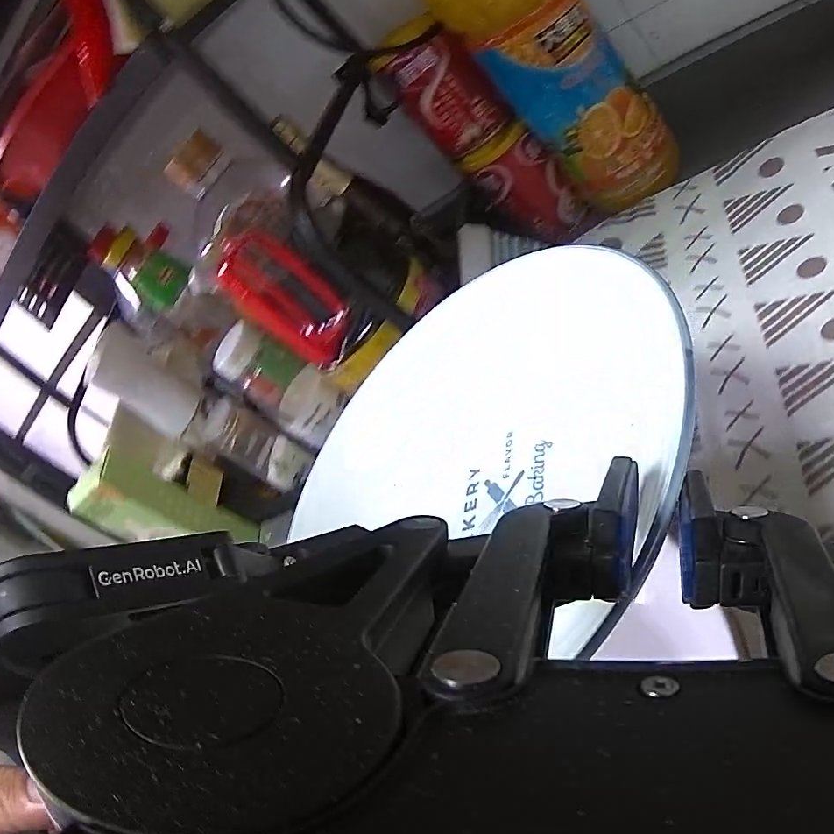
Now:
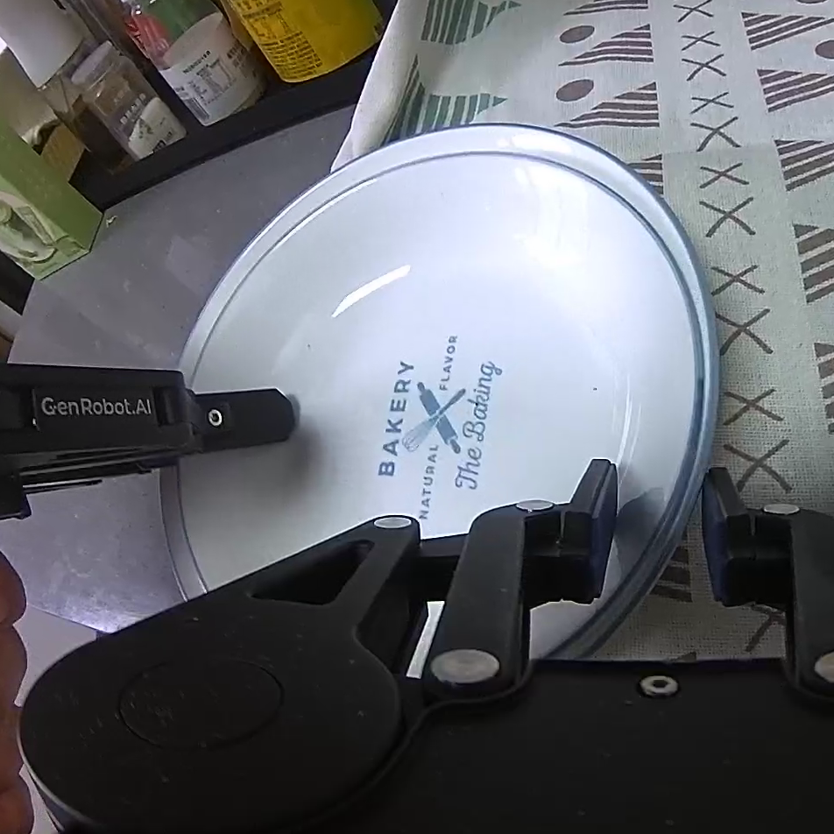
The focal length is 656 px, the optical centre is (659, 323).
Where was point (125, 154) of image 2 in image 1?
[267, 486]
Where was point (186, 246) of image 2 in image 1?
hidden
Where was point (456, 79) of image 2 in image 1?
hidden
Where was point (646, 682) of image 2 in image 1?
on the gripper
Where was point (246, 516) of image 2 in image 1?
hidden
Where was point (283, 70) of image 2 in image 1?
hidden
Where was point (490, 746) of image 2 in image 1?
on the gripper
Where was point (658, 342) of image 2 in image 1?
hidden
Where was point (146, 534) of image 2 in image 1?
hidden
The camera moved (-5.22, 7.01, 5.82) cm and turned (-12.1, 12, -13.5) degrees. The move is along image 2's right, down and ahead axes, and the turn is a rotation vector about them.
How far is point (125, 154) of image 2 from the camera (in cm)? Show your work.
In image 1: (267, 486)
Lens distortion: too large to triangulate
Depth by eye ≈ 33.7 cm
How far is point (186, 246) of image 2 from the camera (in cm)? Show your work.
In image 1: hidden, so can't triangulate
Depth by eye ≈ 30.6 cm
